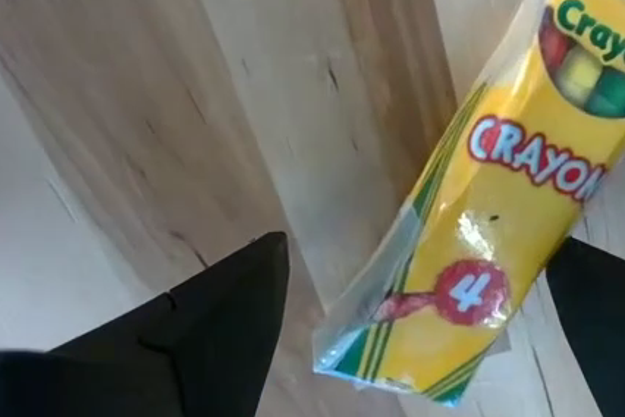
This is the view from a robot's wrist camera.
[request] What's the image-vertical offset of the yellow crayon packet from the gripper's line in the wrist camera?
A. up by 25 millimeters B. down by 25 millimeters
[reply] A
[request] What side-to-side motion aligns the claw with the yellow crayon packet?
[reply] Right by 16 millimeters.
